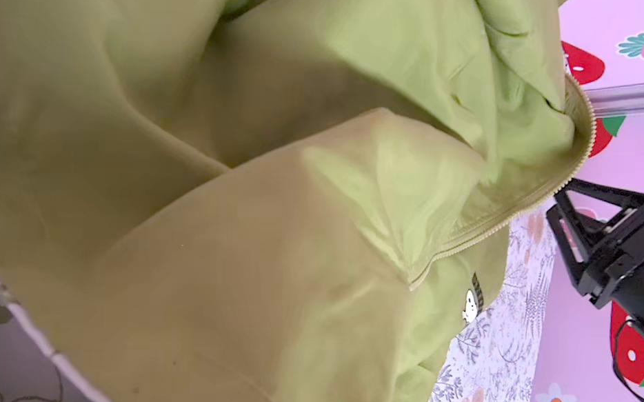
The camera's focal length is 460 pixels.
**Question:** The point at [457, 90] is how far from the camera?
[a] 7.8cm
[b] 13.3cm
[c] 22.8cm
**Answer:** [c]

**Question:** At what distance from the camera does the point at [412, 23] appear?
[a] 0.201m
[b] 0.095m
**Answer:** [a]

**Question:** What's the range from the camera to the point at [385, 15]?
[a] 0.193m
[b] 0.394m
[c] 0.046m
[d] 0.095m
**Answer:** [a]

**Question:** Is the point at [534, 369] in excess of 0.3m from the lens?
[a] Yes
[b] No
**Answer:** [a]

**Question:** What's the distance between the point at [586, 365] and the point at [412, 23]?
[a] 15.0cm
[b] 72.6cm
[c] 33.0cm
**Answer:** [b]

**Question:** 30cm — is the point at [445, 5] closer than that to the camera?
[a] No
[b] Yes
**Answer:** [b]

